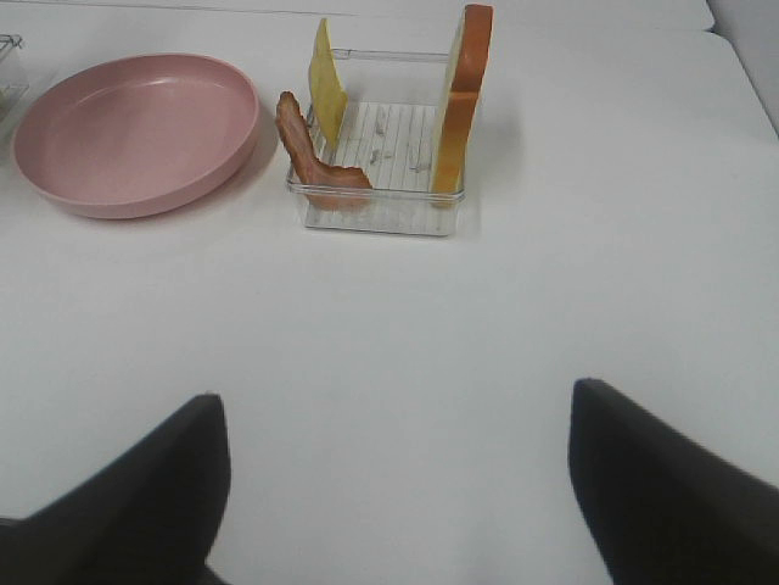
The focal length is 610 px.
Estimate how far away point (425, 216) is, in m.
0.460
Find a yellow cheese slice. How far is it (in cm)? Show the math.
Position in the image: (329, 96)
Edges: (316, 34), (337, 140)
Apparent span = √((337 − 316)² + (140 − 34)²) = 108 px
Real span ≈ 9.0 cm
Depth = focal length × real span ÷ apparent span = 610 × 9.0 ÷ 108 = 50.8 cm
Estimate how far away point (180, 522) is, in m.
0.095
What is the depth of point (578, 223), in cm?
48.2
